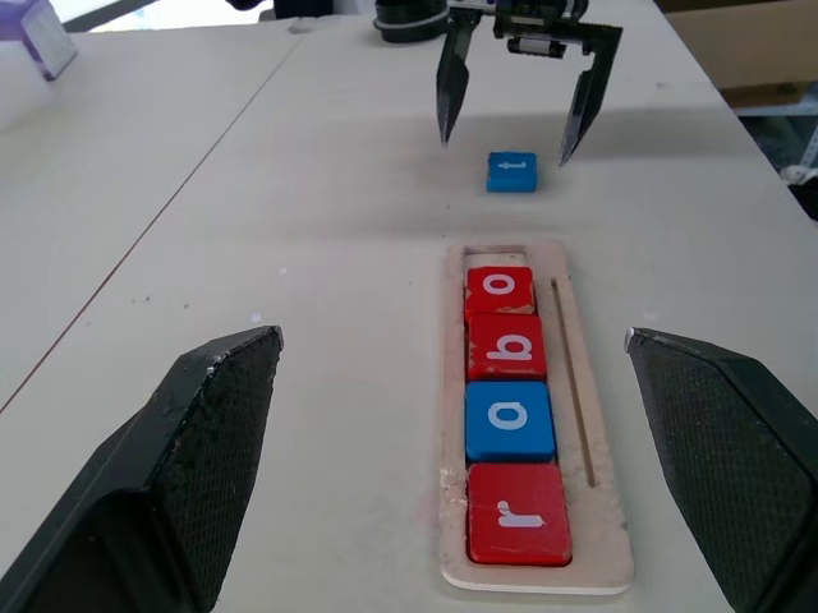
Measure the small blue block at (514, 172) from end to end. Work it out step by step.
Actual size: about 2.8 cm
Edge pixels: (488, 172), (536, 172)
Size in pixels = 536 - 488 = 48 px
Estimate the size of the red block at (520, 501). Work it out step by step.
Actual size: about 3.2 cm
Edge pixels: (520, 464), (520, 563)
Size in pixels = 563 - 464 = 99 px
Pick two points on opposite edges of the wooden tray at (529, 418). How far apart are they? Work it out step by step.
Actual size: about 6.1 cm
Edge pixels: (441, 418), (602, 418)
Size in pixels = 602 - 441 = 161 px
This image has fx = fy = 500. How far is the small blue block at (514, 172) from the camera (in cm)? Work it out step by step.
Distance from the camera = focal length * actual size / size in pixels = 500 * 2.8 / 48 = 29.2 cm
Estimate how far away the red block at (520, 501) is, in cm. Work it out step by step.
Distance from the camera = focal length * actual size / size in pixels = 500 * 3.2 / 99 = 16.2 cm
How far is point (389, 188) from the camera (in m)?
0.320
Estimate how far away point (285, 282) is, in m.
0.263
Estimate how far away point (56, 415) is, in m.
0.213
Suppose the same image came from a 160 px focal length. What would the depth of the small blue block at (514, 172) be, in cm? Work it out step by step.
Distance from the camera = focal length * actual size / size in pixels = 160 * 2.8 / 48 = 9.3 cm
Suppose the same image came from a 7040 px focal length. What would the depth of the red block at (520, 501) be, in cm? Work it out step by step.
Distance from the camera = focal length * actual size / size in pixels = 7040 * 3.2 / 99 = 227.6 cm
